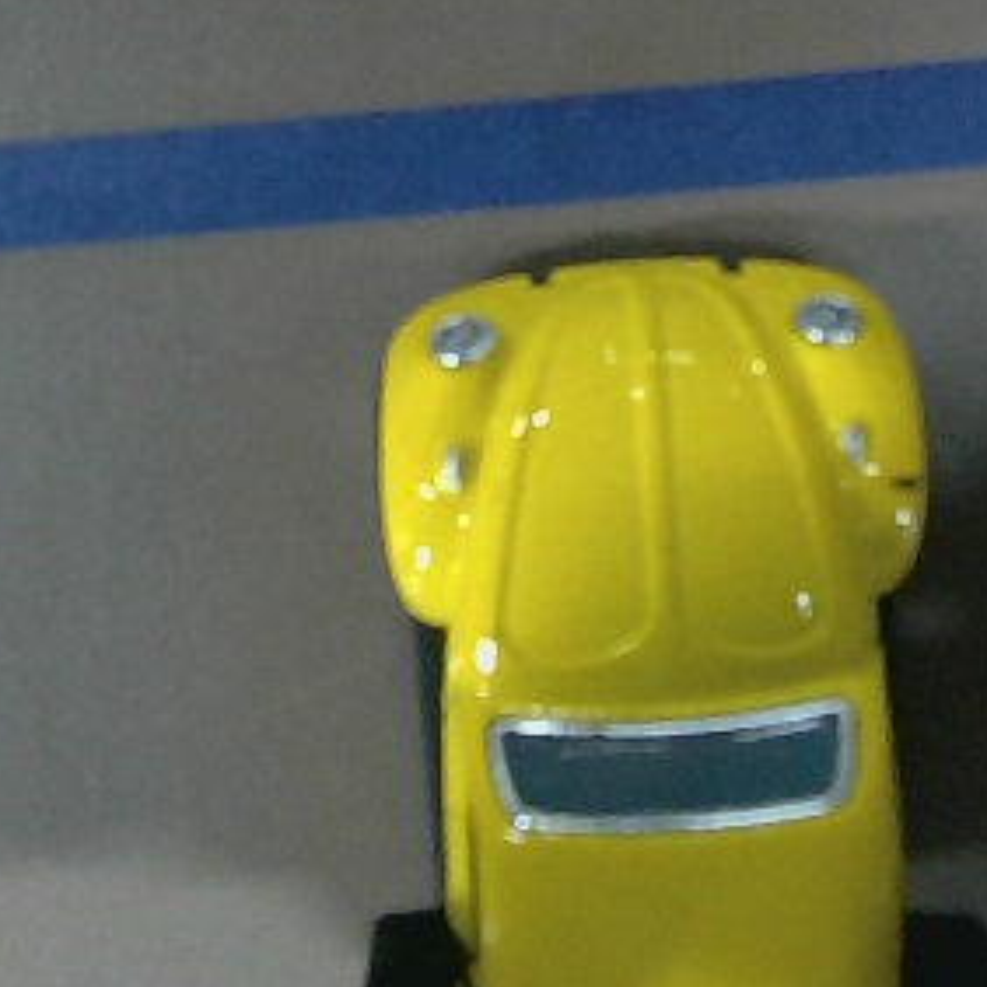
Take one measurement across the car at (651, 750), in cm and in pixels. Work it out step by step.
Real size ~ 3.8 cm
Edge pixels: (439, 750), (894, 750)
Apparent size = 894 - 439 = 455 px
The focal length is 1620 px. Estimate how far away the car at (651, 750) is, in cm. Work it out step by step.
Depth = focal length * real size / apparent size = 1620 * 3.8 / 455 = 13.5 cm
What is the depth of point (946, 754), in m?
0.170
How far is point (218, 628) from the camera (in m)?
0.166
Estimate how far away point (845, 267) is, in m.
0.158
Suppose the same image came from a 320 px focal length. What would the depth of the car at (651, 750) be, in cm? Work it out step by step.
Depth = focal length * real size / apparent size = 320 * 3.8 / 455 = 2.7 cm
